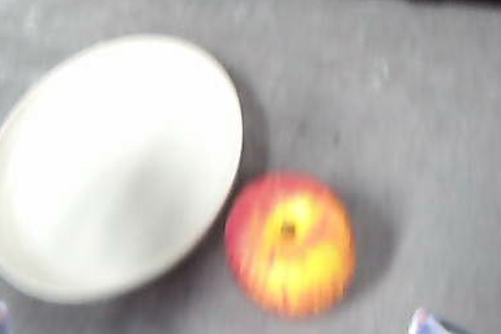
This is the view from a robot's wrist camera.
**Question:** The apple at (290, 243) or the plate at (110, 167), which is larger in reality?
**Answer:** The plate

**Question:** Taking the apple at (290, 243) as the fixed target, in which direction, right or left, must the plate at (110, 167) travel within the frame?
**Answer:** Right

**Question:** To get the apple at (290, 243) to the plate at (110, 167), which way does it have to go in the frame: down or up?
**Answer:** Up

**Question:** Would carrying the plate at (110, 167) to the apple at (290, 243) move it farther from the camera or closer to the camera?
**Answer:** Closer

